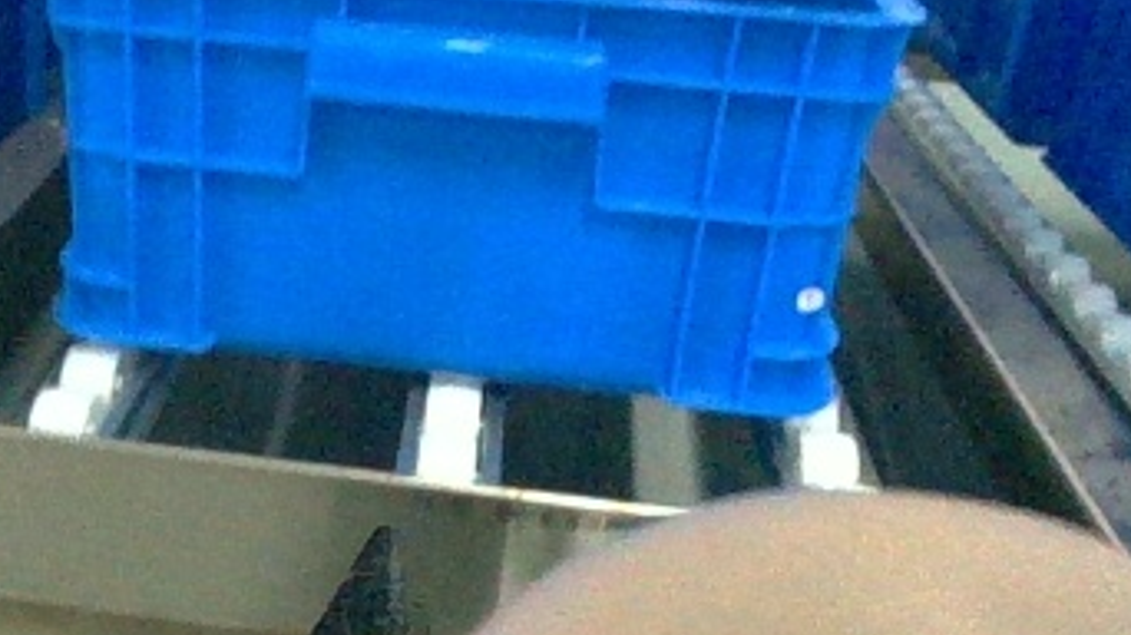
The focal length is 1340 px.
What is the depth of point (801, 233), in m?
0.501
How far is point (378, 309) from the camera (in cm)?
52.8
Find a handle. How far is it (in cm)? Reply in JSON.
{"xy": [372, 64], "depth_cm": 46.6}
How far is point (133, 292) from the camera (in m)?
0.527
